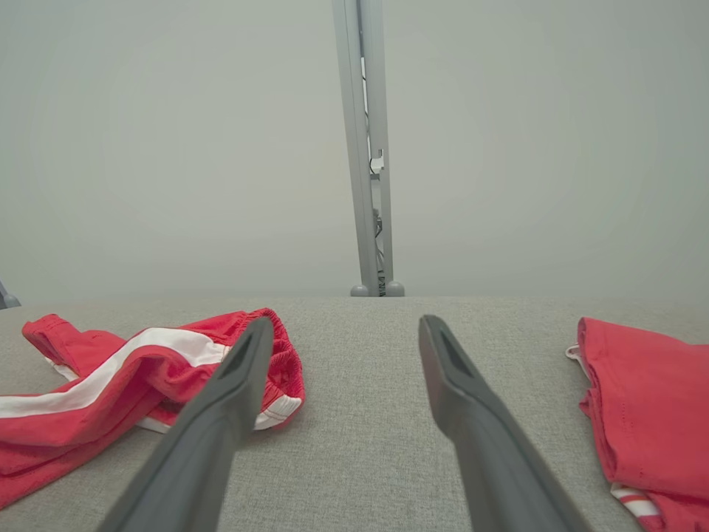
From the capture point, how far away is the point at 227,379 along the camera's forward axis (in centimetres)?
8.3

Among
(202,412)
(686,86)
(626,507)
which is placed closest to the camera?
(202,412)

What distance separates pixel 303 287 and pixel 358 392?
20.00 inches

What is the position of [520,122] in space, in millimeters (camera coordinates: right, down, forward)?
(272, -236, 627)

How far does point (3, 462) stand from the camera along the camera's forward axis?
0.743 ft

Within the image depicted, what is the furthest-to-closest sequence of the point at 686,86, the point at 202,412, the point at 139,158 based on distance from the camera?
the point at 139,158
the point at 686,86
the point at 202,412

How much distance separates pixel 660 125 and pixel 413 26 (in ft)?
1.372

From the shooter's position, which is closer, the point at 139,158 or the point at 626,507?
the point at 626,507

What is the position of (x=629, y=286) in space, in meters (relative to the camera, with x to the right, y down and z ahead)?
(0.512, 0.038, 0.687)

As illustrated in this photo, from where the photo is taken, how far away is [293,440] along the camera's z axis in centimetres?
25.7

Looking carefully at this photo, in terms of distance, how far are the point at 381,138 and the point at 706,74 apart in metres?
0.495

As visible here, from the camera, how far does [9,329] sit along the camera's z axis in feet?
1.668

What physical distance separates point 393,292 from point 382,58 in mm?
424

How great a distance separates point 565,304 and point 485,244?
0.303 metres

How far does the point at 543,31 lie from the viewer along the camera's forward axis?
0.578m

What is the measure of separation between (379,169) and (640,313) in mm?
460

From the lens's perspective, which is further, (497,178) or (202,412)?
(497,178)

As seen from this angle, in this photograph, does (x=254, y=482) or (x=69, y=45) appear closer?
(x=254, y=482)

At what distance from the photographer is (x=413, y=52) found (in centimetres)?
61.8

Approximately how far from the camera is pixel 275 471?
23.5 cm

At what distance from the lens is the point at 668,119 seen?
1.929 feet

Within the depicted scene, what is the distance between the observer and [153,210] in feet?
2.543

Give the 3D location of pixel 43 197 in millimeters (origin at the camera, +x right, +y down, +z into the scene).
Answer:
(-705, -156, 800)
